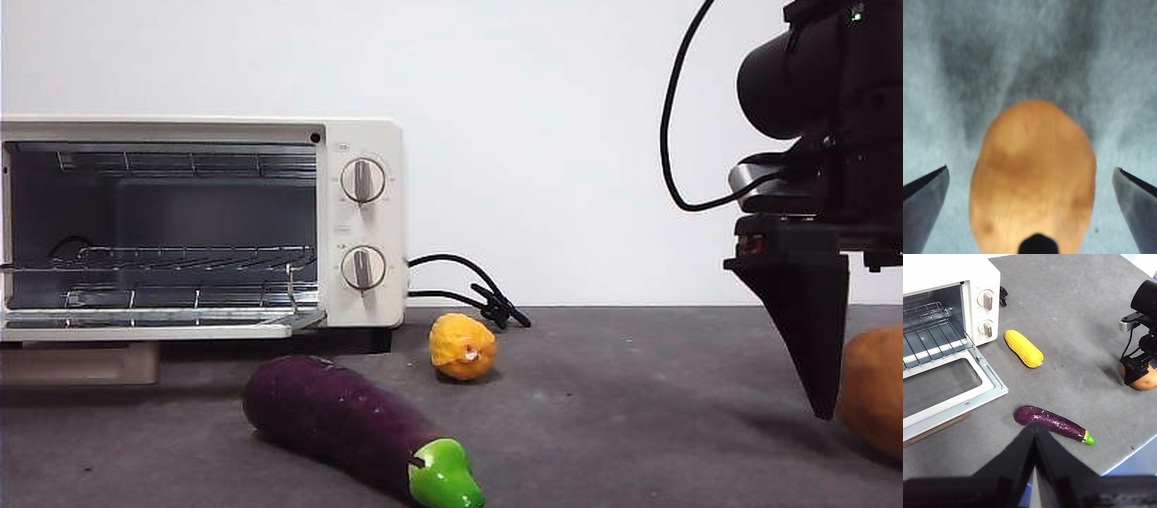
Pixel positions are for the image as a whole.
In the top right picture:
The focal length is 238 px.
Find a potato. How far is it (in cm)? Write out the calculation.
Position in the image: (1033, 177)
Edges: (1033, 100), (1033, 234)
Size in the image = 234 − 100 = 134 px
Physical size ≈ 5.5 cm
Depth = focal length × physical size / size in the image = 238 × 5.5 / 134 = 9.8 cm
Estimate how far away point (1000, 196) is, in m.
0.10
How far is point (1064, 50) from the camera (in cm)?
12.4
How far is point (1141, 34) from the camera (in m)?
0.12
